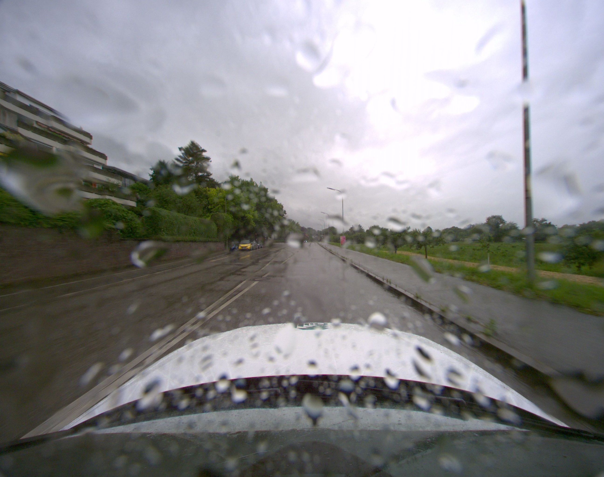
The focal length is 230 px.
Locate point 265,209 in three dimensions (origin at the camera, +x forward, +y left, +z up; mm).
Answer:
(46564, 8507, 5615)

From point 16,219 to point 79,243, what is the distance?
2.35 metres

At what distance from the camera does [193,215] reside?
2651 centimetres

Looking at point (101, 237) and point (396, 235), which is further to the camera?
point (396, 235)

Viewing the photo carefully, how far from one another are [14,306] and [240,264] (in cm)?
905

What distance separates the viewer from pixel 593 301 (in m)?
3.99

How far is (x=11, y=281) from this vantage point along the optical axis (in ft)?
24.1

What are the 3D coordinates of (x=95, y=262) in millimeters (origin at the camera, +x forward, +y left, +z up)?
(10422, 9710, -1153)

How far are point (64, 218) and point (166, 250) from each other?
7.44 meters

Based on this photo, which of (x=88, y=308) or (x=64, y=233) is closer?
(x=88, y=308)

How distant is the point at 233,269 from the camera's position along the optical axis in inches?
446

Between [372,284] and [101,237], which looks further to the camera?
[101,237]

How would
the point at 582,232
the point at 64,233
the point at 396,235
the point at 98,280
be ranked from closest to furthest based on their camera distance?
the point at 98,280 < the point at 64,233 < the point at 582,232 < the point at 396,235

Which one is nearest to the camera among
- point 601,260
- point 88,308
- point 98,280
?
point 88,308

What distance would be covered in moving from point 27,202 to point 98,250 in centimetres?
317

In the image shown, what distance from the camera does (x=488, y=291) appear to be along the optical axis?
5.34 m

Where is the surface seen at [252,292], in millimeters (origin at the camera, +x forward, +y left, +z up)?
(6491, 1554, -1567)

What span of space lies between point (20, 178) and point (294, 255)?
2245 centimetres

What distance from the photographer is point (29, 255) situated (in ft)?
25.7

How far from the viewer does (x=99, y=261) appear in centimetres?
1056

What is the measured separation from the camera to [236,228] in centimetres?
4651

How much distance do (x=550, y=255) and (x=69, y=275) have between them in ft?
82.2

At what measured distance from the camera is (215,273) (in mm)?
10143
